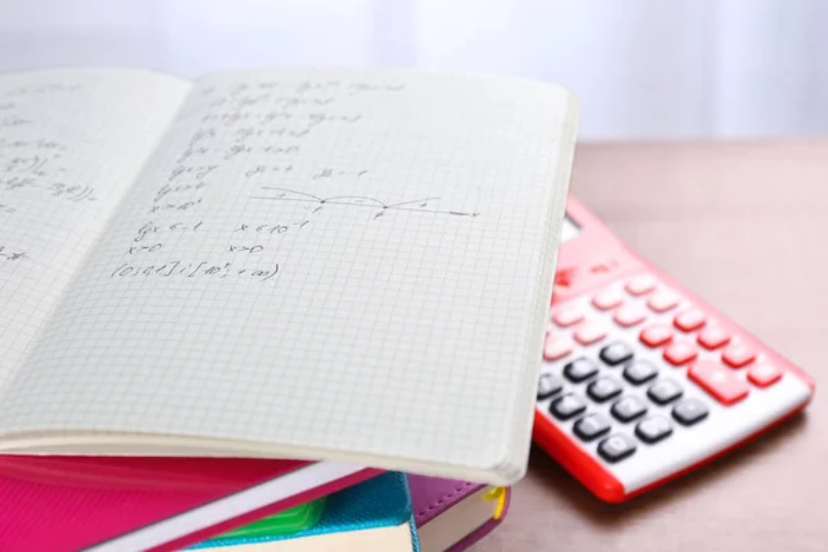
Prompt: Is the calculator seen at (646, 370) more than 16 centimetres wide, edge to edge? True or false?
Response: false

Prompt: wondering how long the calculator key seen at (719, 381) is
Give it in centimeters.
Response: 2.2 centimetres

